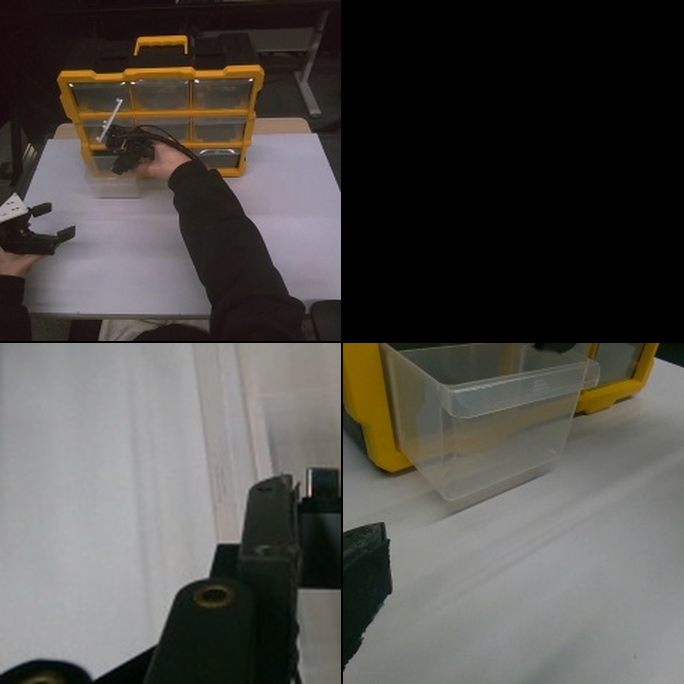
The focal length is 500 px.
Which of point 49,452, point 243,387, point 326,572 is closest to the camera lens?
point 326,572

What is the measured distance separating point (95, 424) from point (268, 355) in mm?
101

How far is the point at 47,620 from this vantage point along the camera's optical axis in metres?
0.230

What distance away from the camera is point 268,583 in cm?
7.4

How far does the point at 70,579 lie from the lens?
0.763 ft

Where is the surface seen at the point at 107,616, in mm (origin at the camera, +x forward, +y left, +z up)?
(227, 25, -43)

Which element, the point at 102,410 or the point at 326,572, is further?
the point at 102,410

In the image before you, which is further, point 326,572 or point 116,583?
point 116,583

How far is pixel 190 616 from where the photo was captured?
67mm

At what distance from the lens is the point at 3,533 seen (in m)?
0.241

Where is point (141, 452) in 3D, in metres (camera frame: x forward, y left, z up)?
(0.240, 0.012, 0.029)

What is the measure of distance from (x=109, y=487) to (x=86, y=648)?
0.070m

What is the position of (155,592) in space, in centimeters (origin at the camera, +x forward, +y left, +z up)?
(22.6, 0.5, -3.4)

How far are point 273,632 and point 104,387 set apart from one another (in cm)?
19.6

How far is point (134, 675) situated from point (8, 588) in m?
0.177

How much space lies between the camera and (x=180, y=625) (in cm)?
6.6

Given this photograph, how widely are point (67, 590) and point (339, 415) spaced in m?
0.147

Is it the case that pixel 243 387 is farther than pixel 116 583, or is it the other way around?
pixel 116 583

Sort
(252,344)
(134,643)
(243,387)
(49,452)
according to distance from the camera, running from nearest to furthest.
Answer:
(243,387) → (252,344) → (134,643) → (49,452)

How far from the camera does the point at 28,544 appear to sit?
0.238m

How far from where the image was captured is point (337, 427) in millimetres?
229

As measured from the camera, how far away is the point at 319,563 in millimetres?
93

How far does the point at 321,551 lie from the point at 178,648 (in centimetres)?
4.3
